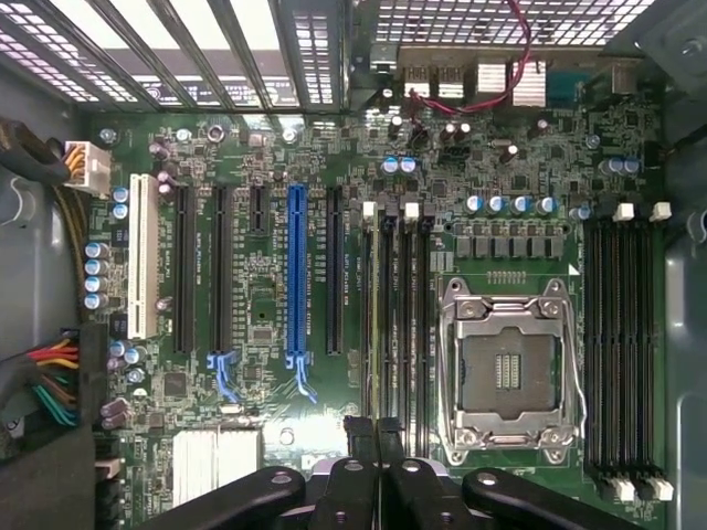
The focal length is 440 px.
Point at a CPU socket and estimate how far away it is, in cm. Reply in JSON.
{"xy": [509, 389], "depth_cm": 23.8}
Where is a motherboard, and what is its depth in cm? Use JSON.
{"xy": [298, 276], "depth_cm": 23.4}
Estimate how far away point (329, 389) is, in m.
0.239
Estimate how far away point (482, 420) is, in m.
0.235
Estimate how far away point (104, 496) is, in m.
0.227
